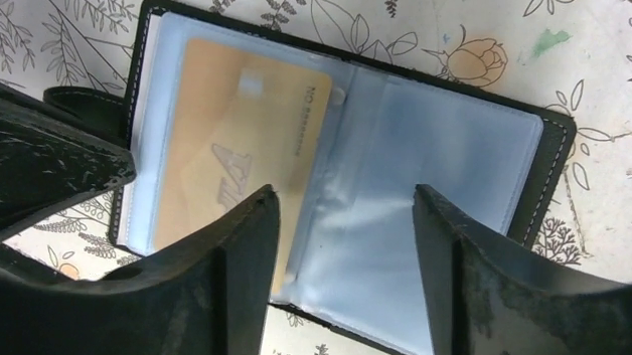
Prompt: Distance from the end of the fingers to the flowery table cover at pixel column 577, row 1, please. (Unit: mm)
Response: It measures 97 millimeters.

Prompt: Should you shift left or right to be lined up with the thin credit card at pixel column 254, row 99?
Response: It's left for the thin credit card.

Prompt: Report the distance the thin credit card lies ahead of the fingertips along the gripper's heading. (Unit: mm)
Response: 27 millimeters along the approach axis.

